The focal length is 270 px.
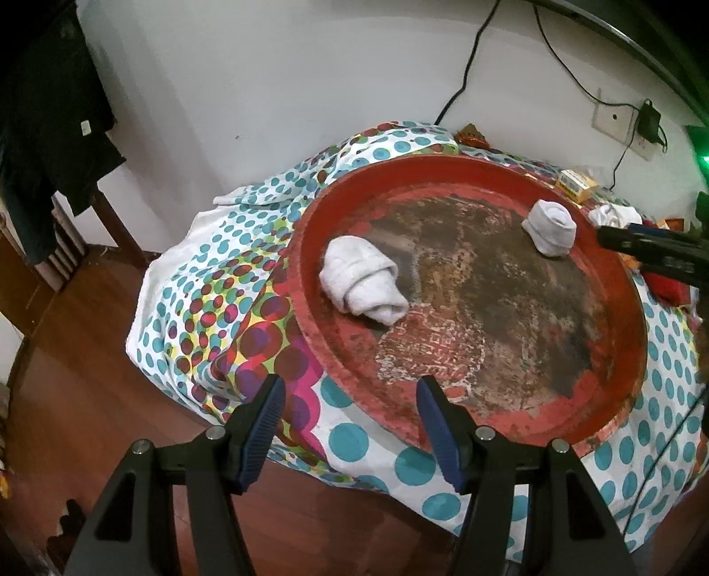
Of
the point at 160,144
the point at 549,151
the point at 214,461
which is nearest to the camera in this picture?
the point at 214,461

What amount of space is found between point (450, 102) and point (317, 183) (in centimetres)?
27.5

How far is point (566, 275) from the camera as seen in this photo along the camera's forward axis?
20.7 cm

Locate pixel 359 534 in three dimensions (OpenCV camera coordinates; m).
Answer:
(0.025, 0.639, 0.564)

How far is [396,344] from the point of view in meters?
0.182

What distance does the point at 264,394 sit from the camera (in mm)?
97

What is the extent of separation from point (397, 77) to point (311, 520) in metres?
1.053

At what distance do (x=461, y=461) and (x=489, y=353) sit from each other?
0.125 m

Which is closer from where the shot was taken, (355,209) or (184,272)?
(355,209)

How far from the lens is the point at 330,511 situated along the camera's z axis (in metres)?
0.610

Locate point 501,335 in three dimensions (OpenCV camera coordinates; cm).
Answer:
(11.2, 2.2, 17.9)

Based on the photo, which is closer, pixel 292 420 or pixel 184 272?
pixel 292 420

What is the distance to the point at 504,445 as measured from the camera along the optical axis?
65mm

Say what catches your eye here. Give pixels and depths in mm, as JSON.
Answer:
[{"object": "polka-dotted cloth", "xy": [213, 310], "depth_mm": 340}, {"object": "oblong roll", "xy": [361, 282], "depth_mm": 178}]

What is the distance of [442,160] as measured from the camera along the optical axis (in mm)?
276

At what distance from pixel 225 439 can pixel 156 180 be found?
99.3 centimetres

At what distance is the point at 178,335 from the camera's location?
336 millimetres

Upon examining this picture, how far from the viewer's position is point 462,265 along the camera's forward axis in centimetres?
22.0
